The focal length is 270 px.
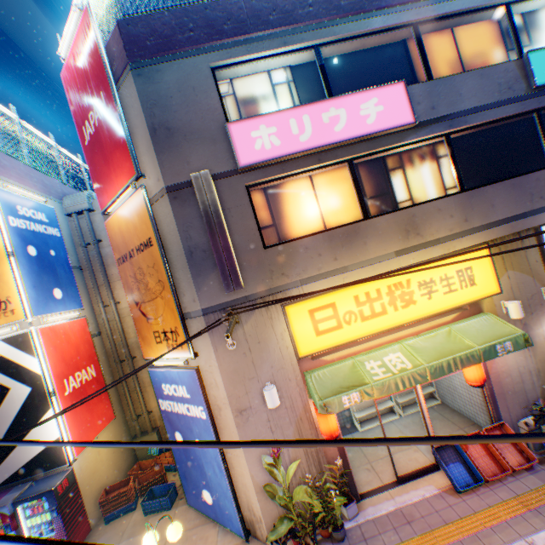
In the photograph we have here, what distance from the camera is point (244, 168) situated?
6.42 meters

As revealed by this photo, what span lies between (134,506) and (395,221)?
11.9 metres

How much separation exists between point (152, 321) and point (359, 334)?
5562 millimetres

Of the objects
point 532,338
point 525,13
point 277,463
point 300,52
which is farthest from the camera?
point 525,13

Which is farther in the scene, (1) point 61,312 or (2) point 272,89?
(1) point 61,312

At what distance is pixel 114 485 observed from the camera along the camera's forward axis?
9312 millimetres

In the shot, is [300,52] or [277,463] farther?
[300,52]

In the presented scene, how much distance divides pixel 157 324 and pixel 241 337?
8.40ft

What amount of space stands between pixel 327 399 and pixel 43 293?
9828 mm

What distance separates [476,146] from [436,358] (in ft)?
20.1

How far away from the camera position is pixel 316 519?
6.03m

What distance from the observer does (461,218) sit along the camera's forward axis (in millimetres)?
7004

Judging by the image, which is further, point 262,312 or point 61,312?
point 61,312

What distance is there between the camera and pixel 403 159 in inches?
298

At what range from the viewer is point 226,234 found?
5602mm

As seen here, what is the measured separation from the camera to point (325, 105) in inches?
260

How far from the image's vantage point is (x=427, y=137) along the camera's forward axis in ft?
23.2

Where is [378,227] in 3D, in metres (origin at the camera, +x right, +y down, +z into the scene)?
(2.65, -1.12, 6.81)

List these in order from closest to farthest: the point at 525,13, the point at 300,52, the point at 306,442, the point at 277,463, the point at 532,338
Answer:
the point at 306,442 < the point at 277,463 < the point at 300,52 < the point at 532,338 < the point at 525,13

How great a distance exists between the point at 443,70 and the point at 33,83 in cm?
2893

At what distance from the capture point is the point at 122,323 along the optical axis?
39.1ft

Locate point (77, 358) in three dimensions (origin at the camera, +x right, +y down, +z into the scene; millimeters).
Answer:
(-7152, 3177, 10016)

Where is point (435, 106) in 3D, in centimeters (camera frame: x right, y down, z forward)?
(420, -429, 702)
